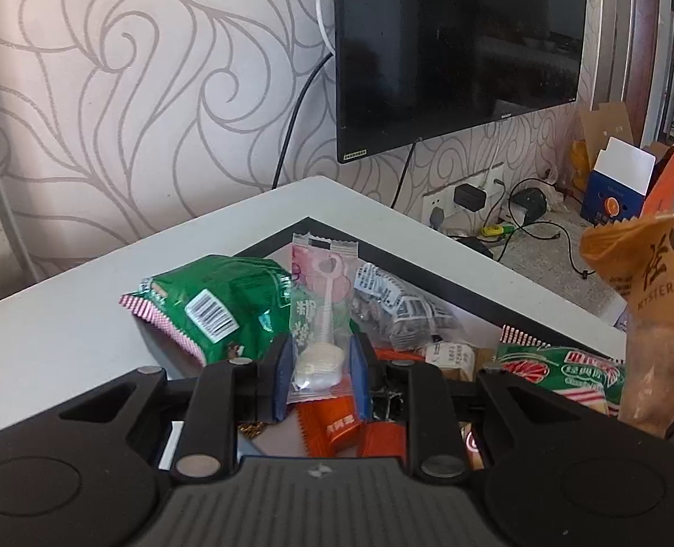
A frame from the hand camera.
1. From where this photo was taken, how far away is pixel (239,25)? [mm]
467
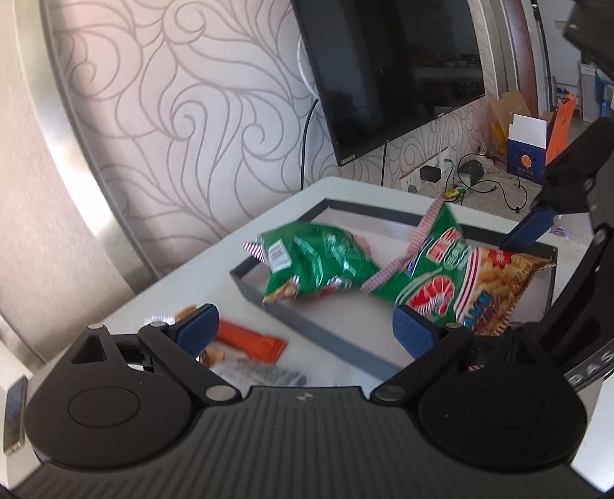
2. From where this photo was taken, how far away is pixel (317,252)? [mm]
254
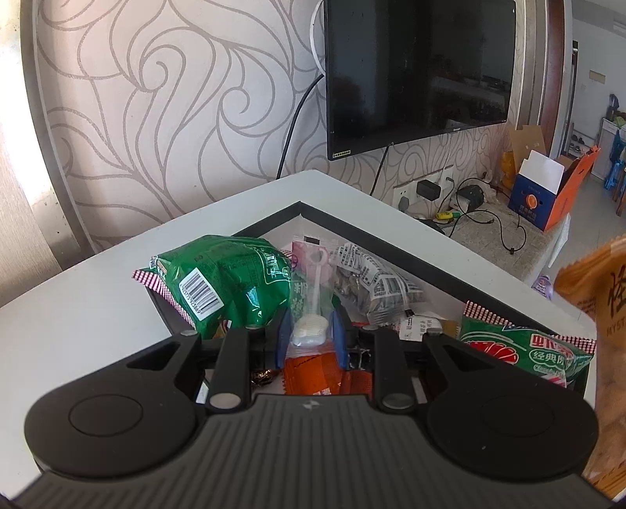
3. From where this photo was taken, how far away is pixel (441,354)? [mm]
80
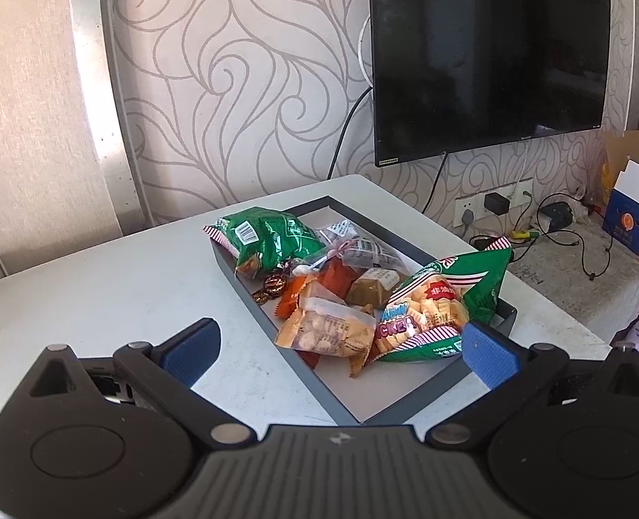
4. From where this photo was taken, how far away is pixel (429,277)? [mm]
276
